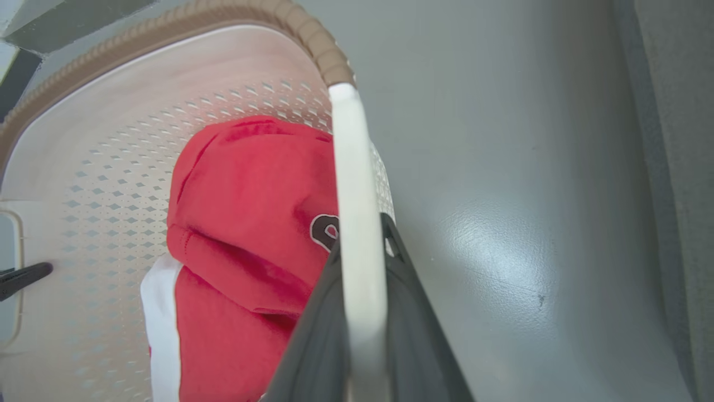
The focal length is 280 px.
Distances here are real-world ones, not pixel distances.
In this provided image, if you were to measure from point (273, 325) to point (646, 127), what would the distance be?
0.280 metres

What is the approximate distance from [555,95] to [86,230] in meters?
0.392

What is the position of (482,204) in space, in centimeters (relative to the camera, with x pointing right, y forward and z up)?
(9.4, 20.4, -0.3)

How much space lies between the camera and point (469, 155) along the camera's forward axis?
210mm

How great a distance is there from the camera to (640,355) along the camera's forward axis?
0.165m

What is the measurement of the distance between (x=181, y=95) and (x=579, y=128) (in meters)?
0.283

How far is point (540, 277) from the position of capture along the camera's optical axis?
0.188 metres

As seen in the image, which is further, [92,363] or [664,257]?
[92,363]

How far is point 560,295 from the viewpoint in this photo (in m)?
0.183

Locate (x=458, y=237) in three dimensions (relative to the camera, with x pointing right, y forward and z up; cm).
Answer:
(7.7, 20.7, -2.8)

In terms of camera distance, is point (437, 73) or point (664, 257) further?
point (437, 73)

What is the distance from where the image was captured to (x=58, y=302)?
0.213 metres

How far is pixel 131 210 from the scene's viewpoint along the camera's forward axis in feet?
0.782

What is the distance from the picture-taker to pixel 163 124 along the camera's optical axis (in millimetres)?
212

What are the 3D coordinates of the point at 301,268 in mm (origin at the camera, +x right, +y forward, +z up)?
(-34, 168, -42)

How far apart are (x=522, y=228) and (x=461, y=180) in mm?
55

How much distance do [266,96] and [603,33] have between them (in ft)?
0.806

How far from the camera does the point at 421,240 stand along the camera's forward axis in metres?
0.214

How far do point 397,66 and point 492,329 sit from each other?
0.722ft

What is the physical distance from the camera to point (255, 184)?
0.596 ft
